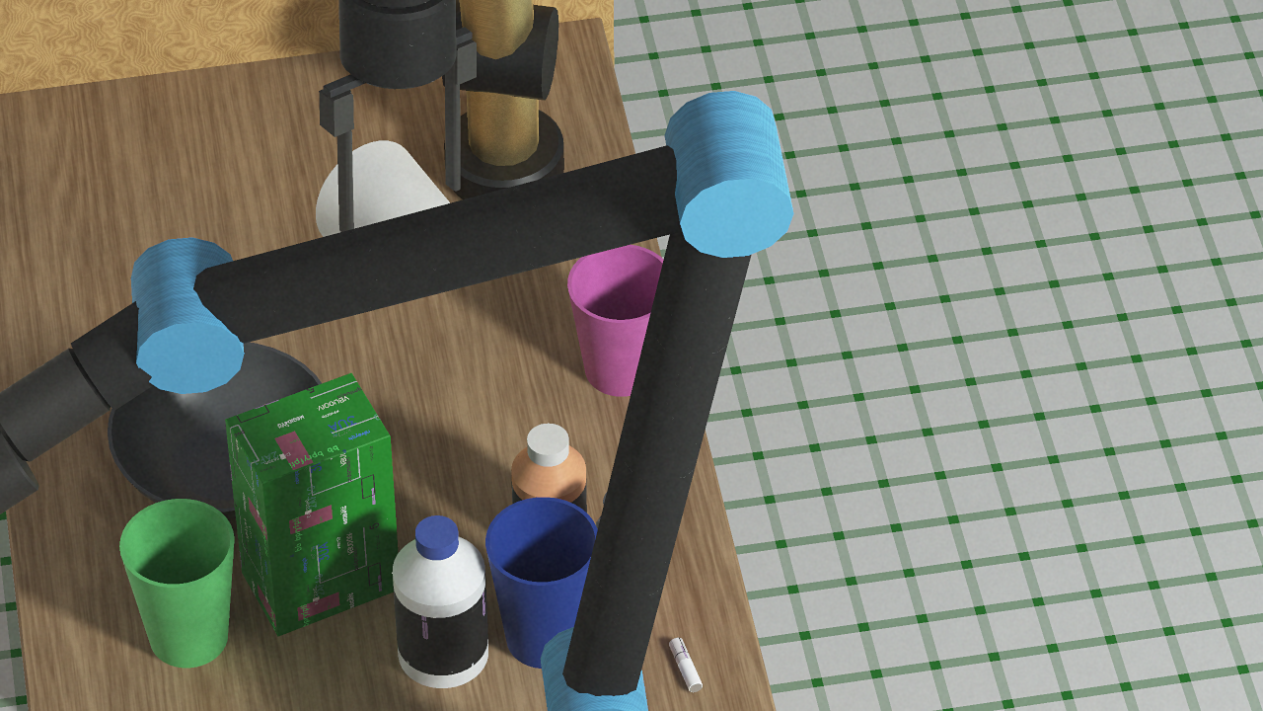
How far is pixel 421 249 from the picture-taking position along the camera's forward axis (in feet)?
8.736

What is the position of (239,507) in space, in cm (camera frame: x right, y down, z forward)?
(-28.1, 10.9, 316.4)

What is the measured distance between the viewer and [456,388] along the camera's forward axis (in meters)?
3.354

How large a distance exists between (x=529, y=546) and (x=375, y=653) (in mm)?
138

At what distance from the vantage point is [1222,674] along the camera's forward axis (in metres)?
4.252

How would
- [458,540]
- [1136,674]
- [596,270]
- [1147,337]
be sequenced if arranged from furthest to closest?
[1147,337] > [1136,674] > [596,270] > [458,540]

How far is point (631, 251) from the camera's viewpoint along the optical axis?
130.74 inches

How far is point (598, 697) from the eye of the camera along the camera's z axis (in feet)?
9.570

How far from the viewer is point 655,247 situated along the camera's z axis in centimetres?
345.1

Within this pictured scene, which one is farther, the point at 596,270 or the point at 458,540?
the point at 596,270

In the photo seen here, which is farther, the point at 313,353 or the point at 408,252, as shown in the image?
the point at 313,353

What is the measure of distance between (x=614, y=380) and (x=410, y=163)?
1.104ft

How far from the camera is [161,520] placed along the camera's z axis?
123.96 inches

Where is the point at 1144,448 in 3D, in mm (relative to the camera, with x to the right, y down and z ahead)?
(516, 94, 4442)

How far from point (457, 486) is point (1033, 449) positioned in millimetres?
1270

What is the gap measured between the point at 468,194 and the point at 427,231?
809mm

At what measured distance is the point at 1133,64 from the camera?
15.770 ft

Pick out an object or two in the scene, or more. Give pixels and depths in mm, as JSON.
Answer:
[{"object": "cup", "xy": [181, 578], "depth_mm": 3190}, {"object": "box", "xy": [314, 503], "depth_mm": 3108}]
